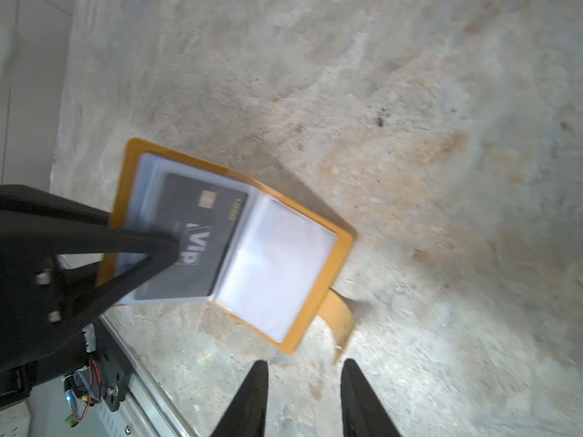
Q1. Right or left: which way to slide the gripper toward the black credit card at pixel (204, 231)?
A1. The black credit card at pixel (204, 231)? left.

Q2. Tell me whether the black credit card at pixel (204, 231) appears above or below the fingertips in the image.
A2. The black credit card at pixel (204, 231) appears above the fingertips in the image.

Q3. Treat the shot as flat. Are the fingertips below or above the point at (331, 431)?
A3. The fingertips appear above the point at (331, 431) in the shot.

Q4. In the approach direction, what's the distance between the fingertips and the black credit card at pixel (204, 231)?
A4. Close to 0.097 m.

